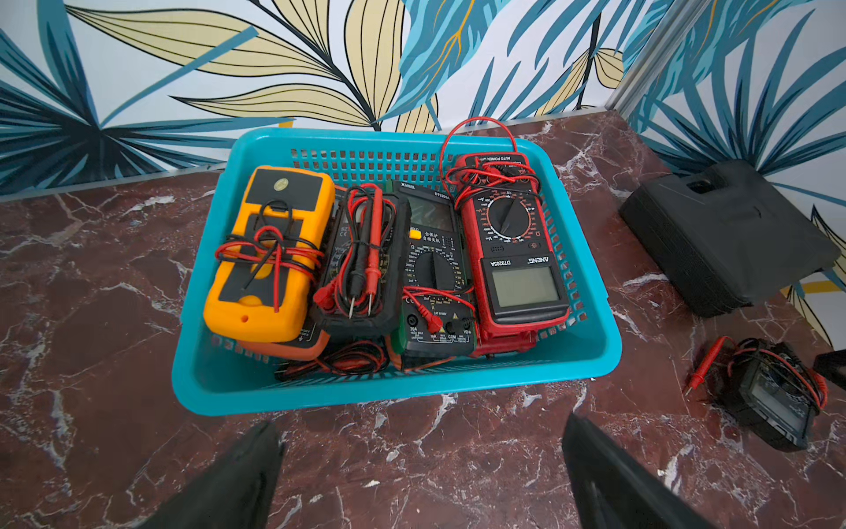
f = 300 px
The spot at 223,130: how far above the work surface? approx. 30 millimeters
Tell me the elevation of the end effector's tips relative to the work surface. approx. 230 millimeters
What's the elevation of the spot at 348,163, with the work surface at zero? approx. 78 millimeters
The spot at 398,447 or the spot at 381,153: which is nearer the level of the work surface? the spot at 398,447
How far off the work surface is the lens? approx. 337 millimeters
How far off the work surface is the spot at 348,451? approx. 0 millimeters
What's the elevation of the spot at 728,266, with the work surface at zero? approx. 65 millimeters
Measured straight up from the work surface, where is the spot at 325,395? approx. 106 millimeters
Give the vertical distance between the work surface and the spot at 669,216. approx. 60 millimeters
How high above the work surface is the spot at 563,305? approx. 91 millimeters
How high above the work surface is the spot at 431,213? approx. 89 millimeters
